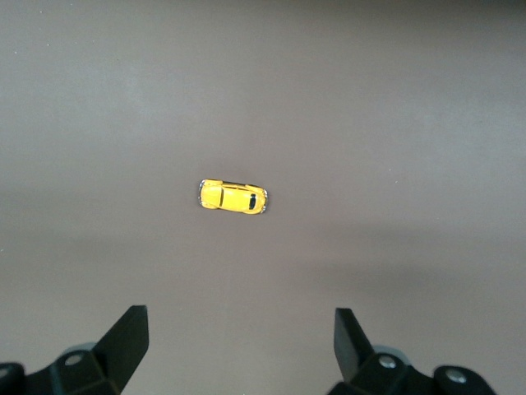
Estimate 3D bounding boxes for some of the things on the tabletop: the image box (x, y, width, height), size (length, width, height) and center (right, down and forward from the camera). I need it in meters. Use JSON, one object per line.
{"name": "yellow toy car", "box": [199, 179, 69, 36], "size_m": [0.109, 0.046, 0.036], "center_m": [-0.048, -0.002, 0.521]}

